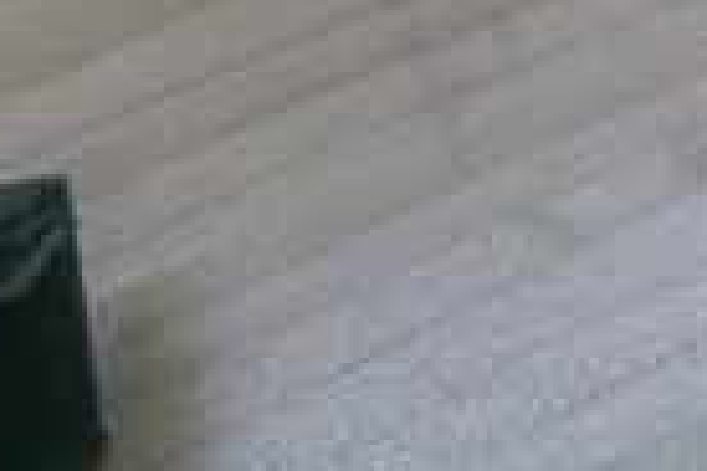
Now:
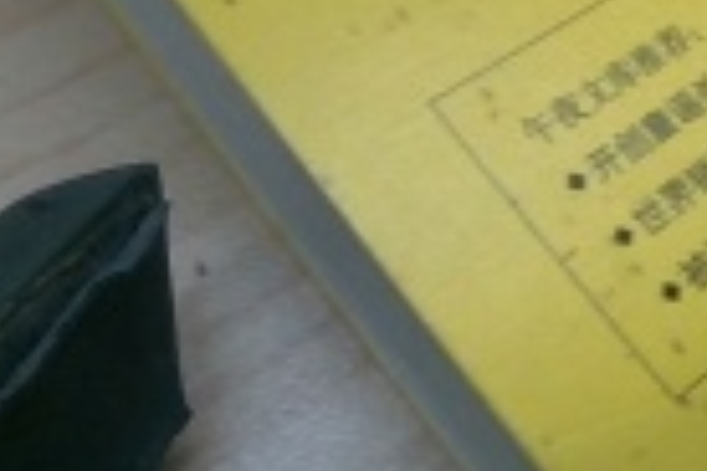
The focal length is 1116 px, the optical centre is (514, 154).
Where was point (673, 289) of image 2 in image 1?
out of view
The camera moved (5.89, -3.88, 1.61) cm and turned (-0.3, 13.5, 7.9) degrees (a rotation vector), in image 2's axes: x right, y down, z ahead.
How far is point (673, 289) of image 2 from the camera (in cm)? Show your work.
In image 1: out of view, so can't triangulate
Depth by eye ≈ 8.9 cm
